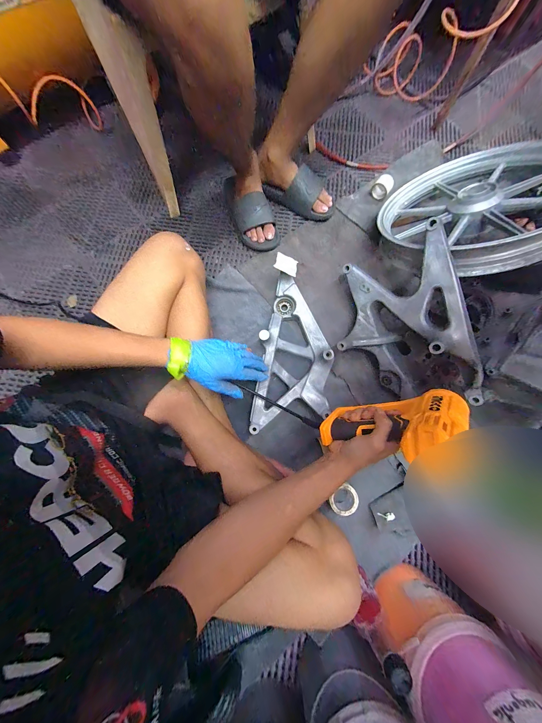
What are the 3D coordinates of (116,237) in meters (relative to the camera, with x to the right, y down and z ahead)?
(-0.428, -0.341, 0.654)

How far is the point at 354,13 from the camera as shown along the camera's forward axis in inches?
14.72

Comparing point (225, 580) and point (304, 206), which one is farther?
point (304, 206)

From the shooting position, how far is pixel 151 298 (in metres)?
0.472

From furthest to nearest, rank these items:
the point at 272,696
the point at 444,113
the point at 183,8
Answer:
the point at 444,113 → the point at 272,696 → the point at 183,8

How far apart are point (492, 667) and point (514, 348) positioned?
0.458m

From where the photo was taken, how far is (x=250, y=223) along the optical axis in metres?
0.617

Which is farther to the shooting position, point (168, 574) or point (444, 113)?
point (444, 113)

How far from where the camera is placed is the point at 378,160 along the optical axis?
72.1 centimetres

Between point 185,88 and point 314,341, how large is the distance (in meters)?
0.600

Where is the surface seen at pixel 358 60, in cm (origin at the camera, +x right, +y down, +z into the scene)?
(15.9, -55.1, 43.3)

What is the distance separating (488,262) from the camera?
0.439 meters

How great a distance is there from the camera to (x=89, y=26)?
401 millimetres

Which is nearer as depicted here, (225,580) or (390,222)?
(225,580)

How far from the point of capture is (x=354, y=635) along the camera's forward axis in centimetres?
43.0

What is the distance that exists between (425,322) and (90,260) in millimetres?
831

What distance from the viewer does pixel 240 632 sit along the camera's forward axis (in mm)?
432

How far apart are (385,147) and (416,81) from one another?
0.842 ft

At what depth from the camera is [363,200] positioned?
686 millimetres

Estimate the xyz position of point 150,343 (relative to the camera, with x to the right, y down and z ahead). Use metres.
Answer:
(-0.195, -0.029, 0.384)

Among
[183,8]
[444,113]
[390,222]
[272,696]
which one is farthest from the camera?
[444,113]

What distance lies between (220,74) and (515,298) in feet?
2.380

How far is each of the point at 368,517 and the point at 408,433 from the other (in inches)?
11.68
